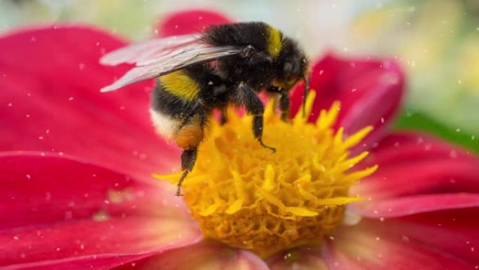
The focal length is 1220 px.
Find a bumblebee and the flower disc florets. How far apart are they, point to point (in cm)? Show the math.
Bumblebee: pixel (212, 78), depth ≈ 11.1 cm
Flower disc florets: pixel (273, 180), depth ≈ 11.2 cm
Gap in the image plane ≈ 1.1 cm
Depth gap = 11.2 - 11.1 = 0.1 cm
Total distance = √(gap in the image plane² + depth gap²) = √(1.1² + 0.1²) = 1.1 cm
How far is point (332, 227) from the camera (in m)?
0.116
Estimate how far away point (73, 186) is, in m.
0.117
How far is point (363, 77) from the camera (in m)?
0.138
